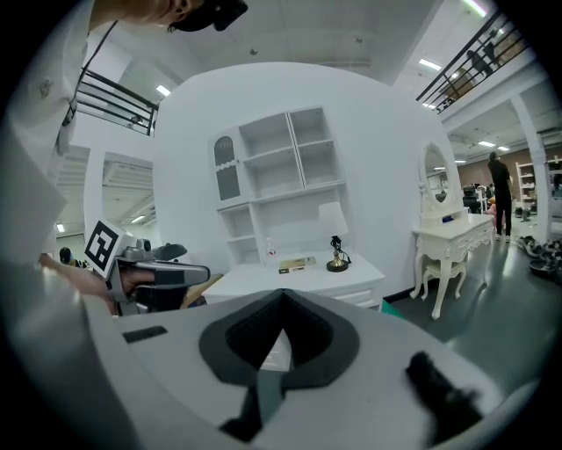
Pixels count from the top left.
The lamp seen at x=336, y=252 and the spot at x=256, y=162: which one is nearer to the camera?

the lamp seen at x=336, y=252

Give me the difference in range between the spot at x=350, y=167 and the spot at x=288, y=275, the first being farther. Round it.

~11 inches

More than 20 inches between the camera and the spot at x=248, y=183?

yes

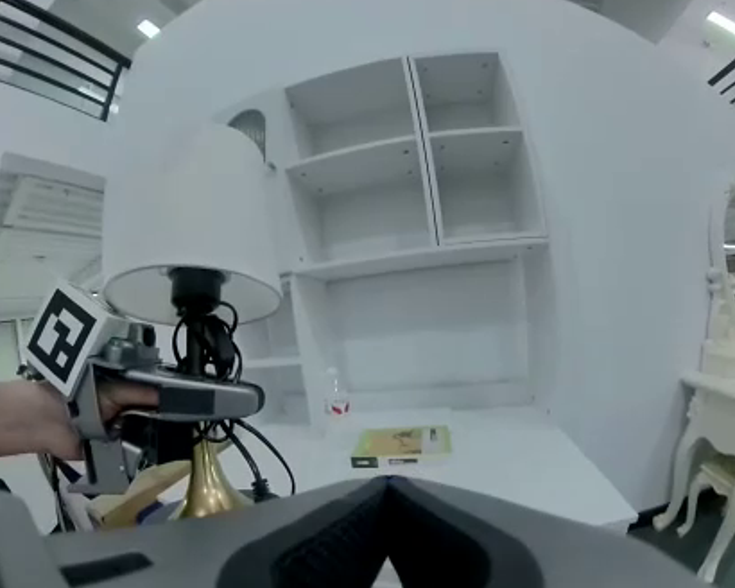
The spot at x=334, y=472 and the spot at x=450, y=336: which one is nearer to the camera?

the spot at x=334, y=472

More than 80 inches between the camera and the spot at x=345, y=273?

no

